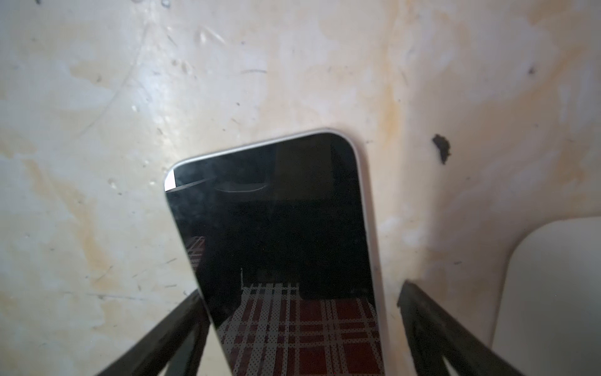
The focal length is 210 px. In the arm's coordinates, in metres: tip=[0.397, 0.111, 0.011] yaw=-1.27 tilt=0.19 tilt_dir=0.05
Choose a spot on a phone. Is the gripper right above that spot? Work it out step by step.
Phone: at (268, 204)
Where the gripper would land: (304, 303)
Error right in the image ≈ -0.015 m
Error up in the image ≈ 0.044 m
Image right, in the arm's axes = (cos(yaw), sin(yaw)) = (cos(-1.27), sin(-1.27)) = (0.296, -0.955)
Image up, in the arm's axes = (-sin(yaw), cos(yaw)) = (0.955, 0.296)
Move = error right × image right + error up × image up = -0.015 × (0.296, -0.955) + 0.044 × (0.955, 0.296) = (0.038, 0.027) m
New position = tip + move = (0.397, 0.111) + (0.038, 0.027) = (0.435, 0.138) m
Distance to move = √(0.038² + 0.027²) = 0.047 m
Lined up (within 0.02 m)? 0.047 ≥ 0.02, so no
